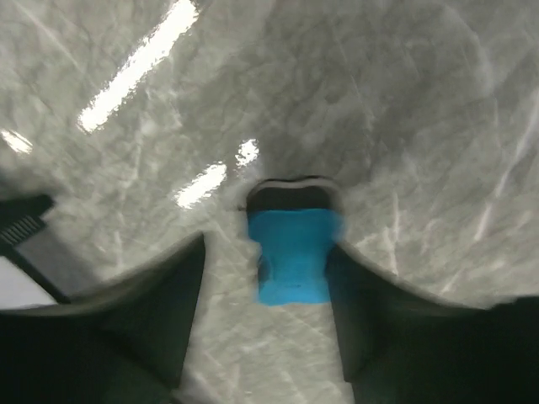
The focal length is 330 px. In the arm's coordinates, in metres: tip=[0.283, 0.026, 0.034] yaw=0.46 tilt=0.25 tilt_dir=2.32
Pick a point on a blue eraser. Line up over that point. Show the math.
Blue eraser: at (296, 240)
Going straight down, the gripper lands at: (269, 207)
Error right in the image ≈ 0.015 m
Error up in the image ≈ 0.010 m, after correcting for the viewing angle (in raw pixels, the point is below the landing spot)
Image right, in the arm's axes = (cos(yaw), sin(yaw)) = (cos(0.46), sin(0.46)) = (0.896, 0.444)
Image up, in the arm's axes = (-sin(yaw), cos(yaw)) = (-0.444, 0.896)
Move = error right · image right + error up · image up = 0.015 · (0.896, 0.444) + 0.010 · (-0.444, 0.896) = (0.009, 0.016) m
Target = tip + move = (0.283, 0.026) + (0.009, 0.016) = (0.292, 0.042) m
Distance to move = √(0.009² + 0.016²) = 0.018 m
Lined up before moving (within 0.02 m)? 0.018 < 0.02, so yes
